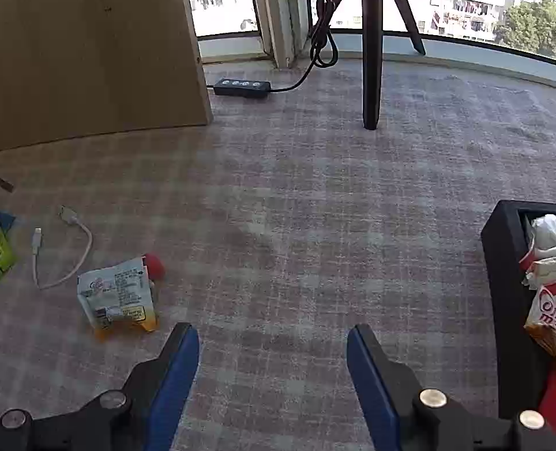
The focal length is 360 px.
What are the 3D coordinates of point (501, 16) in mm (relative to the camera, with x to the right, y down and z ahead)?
(298, -282, 343)

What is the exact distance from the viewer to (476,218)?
268 millimetres

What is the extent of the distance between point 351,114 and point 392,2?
0.595 feet

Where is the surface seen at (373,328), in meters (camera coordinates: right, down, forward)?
(0.066, 0.071, 0.231)

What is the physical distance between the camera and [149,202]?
317mm

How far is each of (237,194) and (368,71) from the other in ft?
0.55

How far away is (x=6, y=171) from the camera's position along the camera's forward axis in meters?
0.39

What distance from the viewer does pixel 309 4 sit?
1.255 feet

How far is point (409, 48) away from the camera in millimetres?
390

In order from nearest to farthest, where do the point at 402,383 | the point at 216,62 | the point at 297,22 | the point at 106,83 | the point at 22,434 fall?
the point at 22,434
the point at 402,383
the point at 106,83
the point at 297,22
the point at 216,62

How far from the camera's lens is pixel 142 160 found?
35.1cm

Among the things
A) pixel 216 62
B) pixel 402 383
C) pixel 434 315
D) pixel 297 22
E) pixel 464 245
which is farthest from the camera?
pixel 216 62

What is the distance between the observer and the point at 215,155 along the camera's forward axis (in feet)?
1.11

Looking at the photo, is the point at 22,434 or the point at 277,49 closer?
the point at 22,434

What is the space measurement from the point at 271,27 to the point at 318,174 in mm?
195

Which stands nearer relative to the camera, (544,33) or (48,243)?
(48,243)

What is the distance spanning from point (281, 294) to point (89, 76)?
313 mm

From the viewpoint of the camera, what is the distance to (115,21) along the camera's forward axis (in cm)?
28.3

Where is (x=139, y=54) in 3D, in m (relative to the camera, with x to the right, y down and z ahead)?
(-0.139, -0.174, 0.310)

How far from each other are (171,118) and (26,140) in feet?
0.80

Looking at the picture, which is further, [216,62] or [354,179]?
[216,62]

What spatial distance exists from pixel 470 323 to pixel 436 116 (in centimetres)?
22.3

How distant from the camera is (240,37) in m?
0.43
